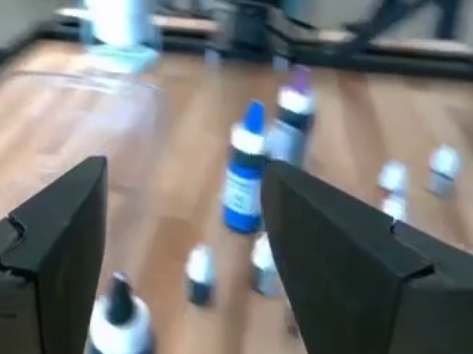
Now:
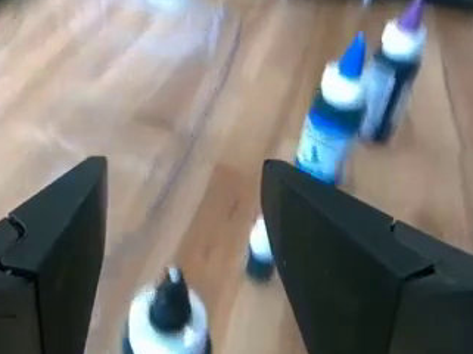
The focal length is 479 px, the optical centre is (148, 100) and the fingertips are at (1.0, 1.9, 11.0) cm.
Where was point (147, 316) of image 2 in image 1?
[101, 313]
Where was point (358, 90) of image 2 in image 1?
[263, 143]
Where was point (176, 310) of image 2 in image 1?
[123, 307]
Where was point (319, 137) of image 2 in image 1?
[239, 186]
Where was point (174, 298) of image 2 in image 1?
[121, 297]
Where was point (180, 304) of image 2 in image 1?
[125, 299]
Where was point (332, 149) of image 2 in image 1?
[249, 194]
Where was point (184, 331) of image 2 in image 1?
[131, 323]
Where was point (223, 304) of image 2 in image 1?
[169, 328]
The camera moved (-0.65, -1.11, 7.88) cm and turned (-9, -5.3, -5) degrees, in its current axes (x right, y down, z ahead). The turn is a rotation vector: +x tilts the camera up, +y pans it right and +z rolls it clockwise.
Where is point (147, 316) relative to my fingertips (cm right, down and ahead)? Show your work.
Same point in image 1: (101, 313)
Lens distortion: small
Without the rotation = (101, 313) rotated by (9, 5.3, 5) degrees = (133, 225)
Disparity in y = 225 - 316 = -91 px
Pixels from centre = 225 - 100 = 125 px
Depth = (focal length · move down - pixels from centre · move ahead) / disparity = (479 · (-1.11) - 125 · 7.88) / (-91) = (-531.69 - 985) / (-91) = -1516.69 / (-91) = 16.7 cm
Right of the camera = (x - centre x) · depth / focal length = (147 - 148) · 16.7 / 479 = 0.0 cm
Down from the camera = (y - centre y) · depth / focal length = (316 - 100) · 16.7 / 479 = 7.5 cm
Offset = (right, down, depth) - fingertips = (0.0, 7.5, 16.7) - (1.0, 1.9, 11.0) = (-1.0, 5.6, 5.7) cm
Would the fingertips close on that exact spot? no
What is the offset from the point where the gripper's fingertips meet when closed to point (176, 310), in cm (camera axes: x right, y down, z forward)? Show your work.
Same point in image 1: (123, 307)
Lens distortion: small
Without the rotation = (123, 307) rotated by (9, 5.3, 5) degrees = (154, 222)
Disparity in y = 222 - 310 = -88 px
Pixels from centre = 222 - 100 = 122 px
Depth = (focal length · move down - pixels from centre · move ahead) / disparity = (479 · (-1.11) - 122 · 7.88) / (-88) = (-531.69 - 961.36) / (-88) = -1493.05 / (-88) = 17.0 cm
Right of the camera = (x - centre x) · depth / focal length = (176 - 148) · 17.0 / 479 = 1.0 cm
Down from the camera = (y - centre y) · depth / focal length = (310 - 100) · 17.0 / 479 = 7.5 cm
Offset = (right, down, depth) - fingertips = (1.0, 7.5, 17.0) - (1.0, 1.9, 11.0) = (0.0, 5.6, 6.0) cm
Would the fingertips close on that exact spot? no
